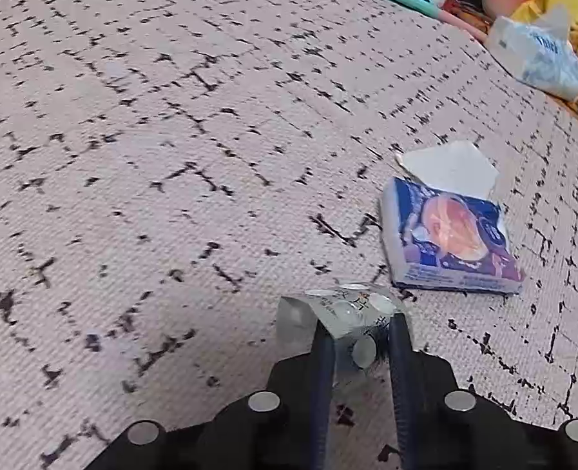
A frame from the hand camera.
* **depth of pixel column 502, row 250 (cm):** 17.5
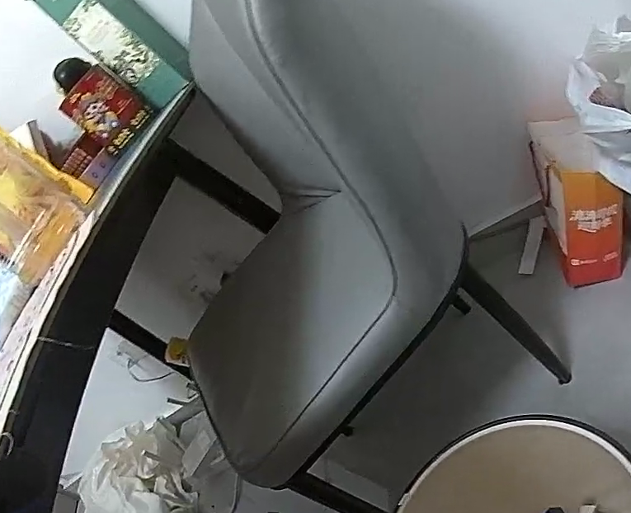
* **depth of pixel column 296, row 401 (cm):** 56.5
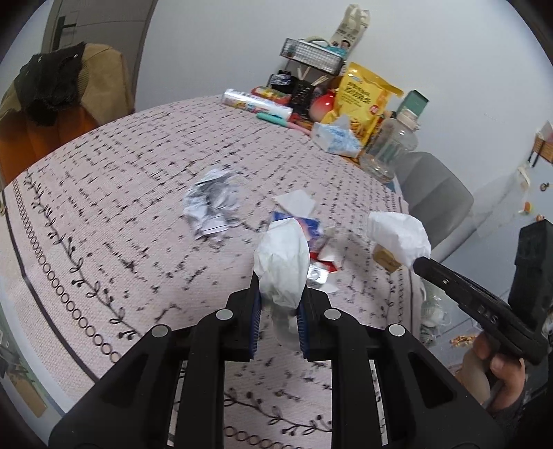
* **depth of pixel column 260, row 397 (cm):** 13.3
